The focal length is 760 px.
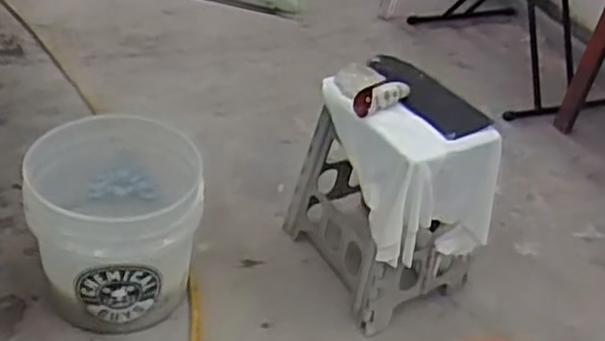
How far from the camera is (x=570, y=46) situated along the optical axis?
7.803 feet

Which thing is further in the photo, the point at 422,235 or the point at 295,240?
the point at 295,240

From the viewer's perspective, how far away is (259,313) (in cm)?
150.5

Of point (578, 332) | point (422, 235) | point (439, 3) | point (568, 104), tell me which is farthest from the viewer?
point (439, 3)

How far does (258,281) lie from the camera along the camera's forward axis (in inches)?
62.58

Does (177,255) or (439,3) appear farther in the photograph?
(439,3)

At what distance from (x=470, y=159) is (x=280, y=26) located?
4.029ft

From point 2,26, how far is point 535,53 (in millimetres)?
1698

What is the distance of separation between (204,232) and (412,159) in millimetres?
553

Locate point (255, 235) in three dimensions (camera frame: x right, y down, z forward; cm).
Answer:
(-10.5, 14.5, 168.4)

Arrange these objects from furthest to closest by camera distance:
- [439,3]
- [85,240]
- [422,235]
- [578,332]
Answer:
[439,3] → [578,332] → [422,235] → [85,240]

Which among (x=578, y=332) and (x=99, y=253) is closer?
(x=99, y=253)

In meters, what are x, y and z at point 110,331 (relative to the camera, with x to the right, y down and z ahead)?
(-0.358, 0.301, 1.418)

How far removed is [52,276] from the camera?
1367mm

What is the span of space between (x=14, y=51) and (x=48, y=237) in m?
1.17

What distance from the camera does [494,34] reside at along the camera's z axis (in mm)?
2580

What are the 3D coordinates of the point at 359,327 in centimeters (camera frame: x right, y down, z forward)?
(11.4, 31.3, 150.7)

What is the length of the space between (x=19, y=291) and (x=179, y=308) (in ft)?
1.06

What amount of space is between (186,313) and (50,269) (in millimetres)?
271

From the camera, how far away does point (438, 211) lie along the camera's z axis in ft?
4.59

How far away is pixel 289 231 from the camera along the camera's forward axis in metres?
1.69

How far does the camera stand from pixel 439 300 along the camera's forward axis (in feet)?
5.18

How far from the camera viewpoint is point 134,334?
1.41 metres
